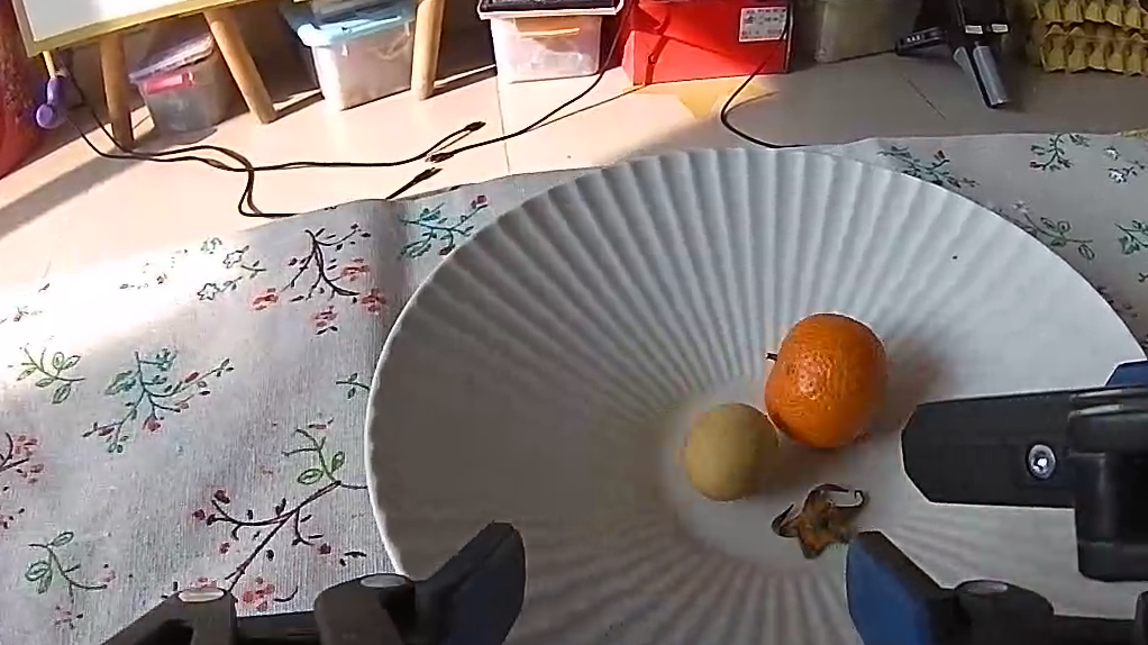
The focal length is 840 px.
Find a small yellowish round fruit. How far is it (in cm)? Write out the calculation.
Location: (730, 451)
Opposite edges: (730, 402), (730, 500)
Size in pixels = 500 - 402 = 98 px
True size ≈ 2.6 cm
Distance from the camera = focal length * true size / size in pixels = 840 * 2.6 / 98 = 22.3 cm
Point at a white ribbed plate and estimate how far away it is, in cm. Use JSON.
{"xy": [599, 282], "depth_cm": 25.4}
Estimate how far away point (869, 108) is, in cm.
108.4
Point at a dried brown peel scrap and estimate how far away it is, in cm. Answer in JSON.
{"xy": [820, 515], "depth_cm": 21.9}
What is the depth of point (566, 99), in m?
1.07
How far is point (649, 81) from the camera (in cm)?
109.6
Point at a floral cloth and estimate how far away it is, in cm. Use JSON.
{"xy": [93, 439], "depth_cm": 22.5}
